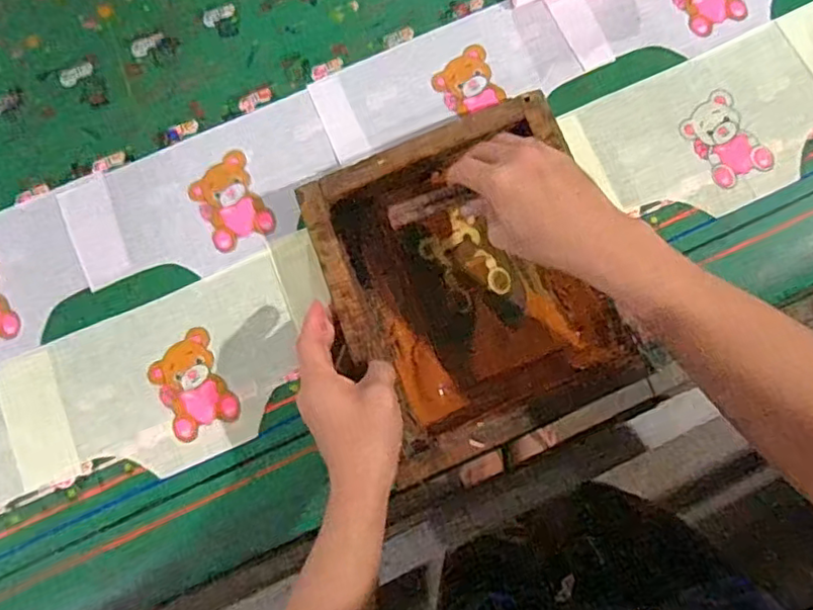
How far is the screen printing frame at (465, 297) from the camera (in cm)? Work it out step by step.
Opposite edges: (407, 138), (523, 439)
Actual span ≈ 28.1 cm
Apparent span = √((523 - 407)² + (439 - 138)²) = 323 px
Focal length ≈ 620 px
Distance = focal length × actual span / apparent span = 620 × 28.1 / 323 = 53.9 cm
